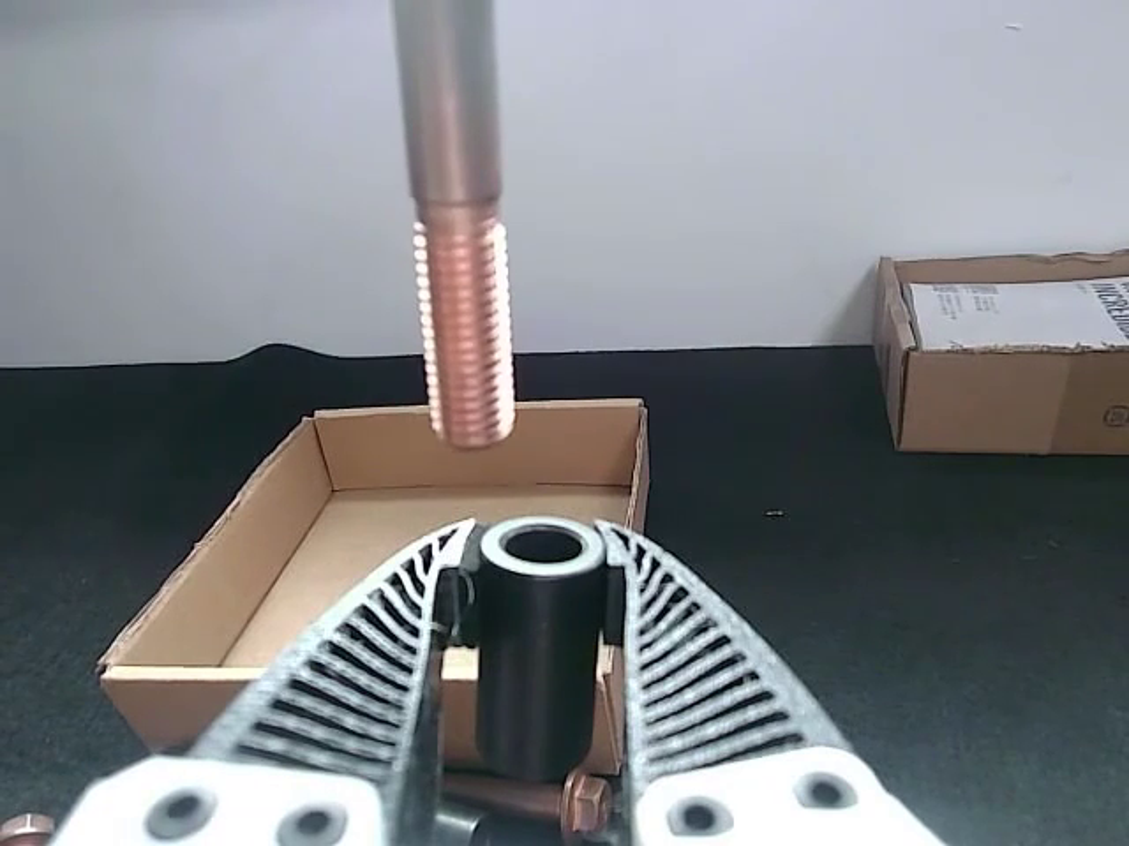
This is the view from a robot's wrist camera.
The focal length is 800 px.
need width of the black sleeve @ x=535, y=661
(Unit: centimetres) 1.8 cm
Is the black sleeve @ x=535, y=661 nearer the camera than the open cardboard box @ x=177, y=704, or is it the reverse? the black sleeve
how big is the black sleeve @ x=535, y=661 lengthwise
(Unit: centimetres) 4.2 cm
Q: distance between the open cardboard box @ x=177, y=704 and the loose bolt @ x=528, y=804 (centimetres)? 11.6 cm
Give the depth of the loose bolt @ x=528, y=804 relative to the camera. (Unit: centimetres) 23.1 cm
